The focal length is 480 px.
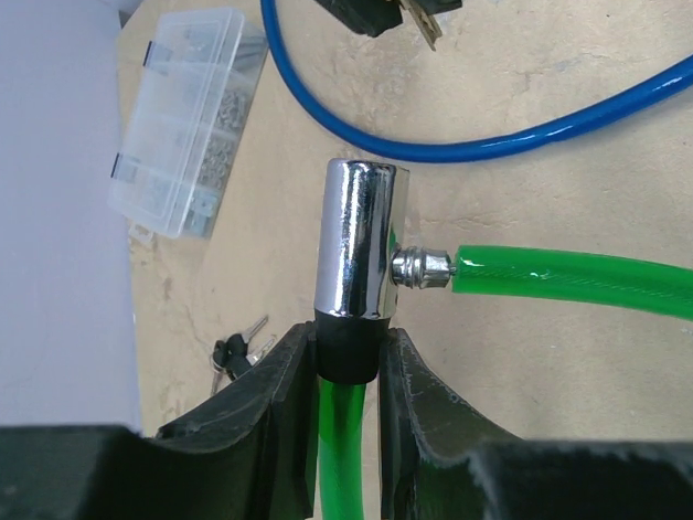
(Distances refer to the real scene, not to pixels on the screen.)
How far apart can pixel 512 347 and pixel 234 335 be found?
0.233m

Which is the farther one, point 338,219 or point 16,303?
point 16,303

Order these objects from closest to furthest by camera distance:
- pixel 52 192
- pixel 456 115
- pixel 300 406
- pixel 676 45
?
pixel 300 406, pixel 676 45, pixel 456 115, pixel 52 192

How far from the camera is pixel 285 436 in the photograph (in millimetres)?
90

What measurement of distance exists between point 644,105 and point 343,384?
0.647ft

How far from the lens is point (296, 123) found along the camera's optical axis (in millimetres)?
392

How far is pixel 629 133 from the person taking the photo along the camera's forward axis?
0.225 m

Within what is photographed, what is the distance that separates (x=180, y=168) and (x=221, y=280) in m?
0.105

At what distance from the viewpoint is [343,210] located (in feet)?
0.383

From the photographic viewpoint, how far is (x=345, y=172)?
0.117m

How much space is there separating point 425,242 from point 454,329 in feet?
0.187

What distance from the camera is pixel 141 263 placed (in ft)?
1.716

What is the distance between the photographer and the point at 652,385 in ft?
0.664

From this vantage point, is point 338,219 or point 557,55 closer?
point 338,219

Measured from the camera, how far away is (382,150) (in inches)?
12.37

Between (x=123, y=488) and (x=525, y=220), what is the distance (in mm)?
246

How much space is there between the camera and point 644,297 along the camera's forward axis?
0.364ft

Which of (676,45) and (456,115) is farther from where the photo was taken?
(456,115)

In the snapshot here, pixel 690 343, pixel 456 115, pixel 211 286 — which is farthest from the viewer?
pixel 211 286

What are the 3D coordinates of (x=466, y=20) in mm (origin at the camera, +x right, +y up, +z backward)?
(76, 153, -298)

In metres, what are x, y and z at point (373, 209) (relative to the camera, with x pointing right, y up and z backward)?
(0.007, 0.012, -0.115)

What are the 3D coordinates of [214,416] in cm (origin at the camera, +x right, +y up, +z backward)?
(-2.2, -2.6, -8.1)

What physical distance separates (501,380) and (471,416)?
0.183 m
